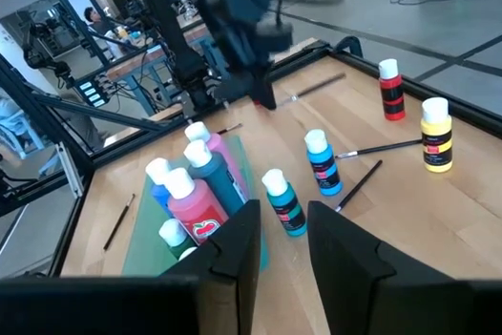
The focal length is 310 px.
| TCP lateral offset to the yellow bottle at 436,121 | 20.2cm to the right |
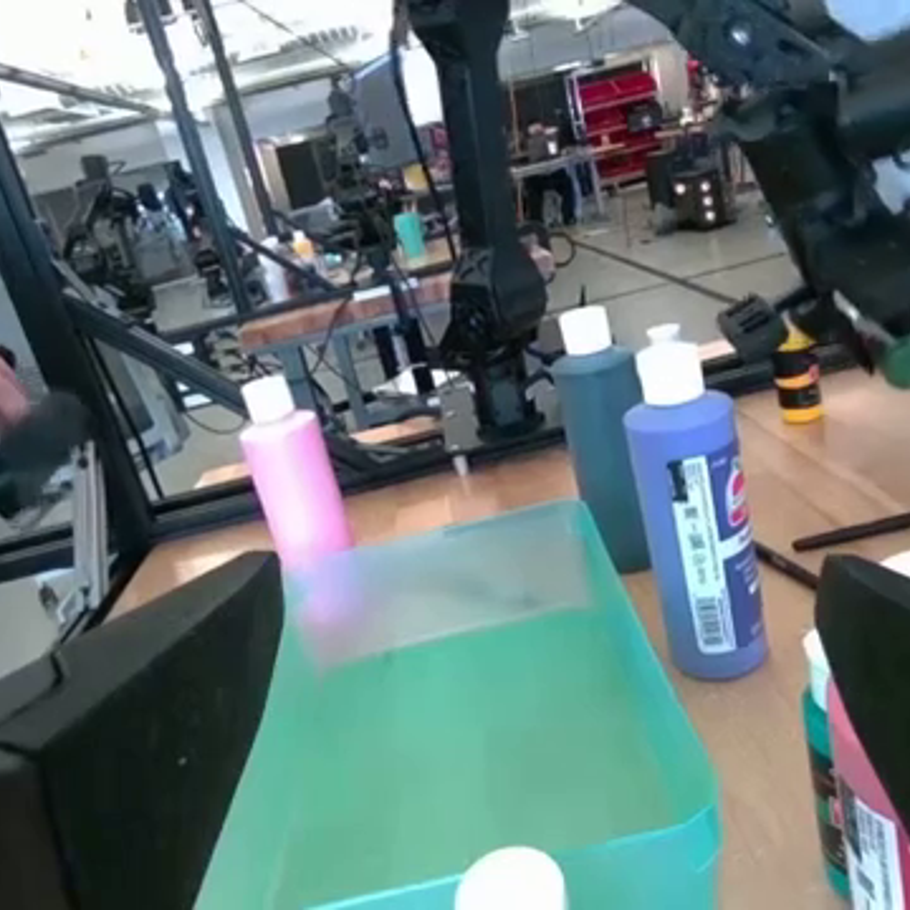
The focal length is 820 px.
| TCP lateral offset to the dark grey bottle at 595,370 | 5.4cm to the right |
